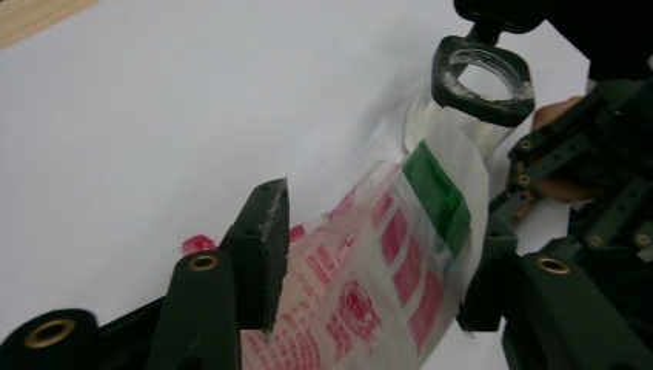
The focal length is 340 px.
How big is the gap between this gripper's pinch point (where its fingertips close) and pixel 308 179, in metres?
0.167

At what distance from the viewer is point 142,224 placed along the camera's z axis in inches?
9.36

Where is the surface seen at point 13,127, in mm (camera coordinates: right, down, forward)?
(-249, -46, 263)

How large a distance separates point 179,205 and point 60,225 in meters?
0.077

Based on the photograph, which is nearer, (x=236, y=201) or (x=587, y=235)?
(x=587, y=235)

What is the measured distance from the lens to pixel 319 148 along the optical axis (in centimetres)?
29.6

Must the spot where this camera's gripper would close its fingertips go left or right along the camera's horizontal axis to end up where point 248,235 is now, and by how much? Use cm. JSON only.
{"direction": "left", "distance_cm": 2.8}

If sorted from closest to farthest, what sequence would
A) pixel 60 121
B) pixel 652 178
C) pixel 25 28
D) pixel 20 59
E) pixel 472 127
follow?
pixel 652 178 < pixel 472 127 < pixel 60 121 < pixel 20 59 < pixel 25 28

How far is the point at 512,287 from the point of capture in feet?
0.234

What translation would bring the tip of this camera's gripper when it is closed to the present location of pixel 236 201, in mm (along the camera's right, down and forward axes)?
(-79, 5, 145)

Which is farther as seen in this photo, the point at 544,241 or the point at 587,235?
the point at 544,241

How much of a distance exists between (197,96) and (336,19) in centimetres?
19.5

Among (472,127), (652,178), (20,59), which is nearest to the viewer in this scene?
(652,178)

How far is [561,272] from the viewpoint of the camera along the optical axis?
0.216 ft

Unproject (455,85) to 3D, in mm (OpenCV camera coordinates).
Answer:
(91, -70, 236)

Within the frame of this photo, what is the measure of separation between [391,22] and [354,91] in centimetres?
13.5

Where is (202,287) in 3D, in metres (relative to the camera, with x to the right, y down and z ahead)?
(-0.024, 0.019, 0.063)

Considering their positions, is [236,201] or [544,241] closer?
[236,201]

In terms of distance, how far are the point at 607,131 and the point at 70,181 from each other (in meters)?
0.359

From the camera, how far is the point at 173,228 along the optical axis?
23.9 centimetres

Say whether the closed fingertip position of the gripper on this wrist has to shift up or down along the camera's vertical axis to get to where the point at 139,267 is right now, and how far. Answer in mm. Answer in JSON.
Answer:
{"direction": "down", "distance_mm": 48}

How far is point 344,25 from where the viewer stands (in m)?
0.392

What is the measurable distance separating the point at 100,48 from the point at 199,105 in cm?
12.0

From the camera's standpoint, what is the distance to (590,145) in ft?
0.651

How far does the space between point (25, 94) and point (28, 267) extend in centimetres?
15.9

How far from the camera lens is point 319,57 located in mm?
357

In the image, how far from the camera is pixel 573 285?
62mm
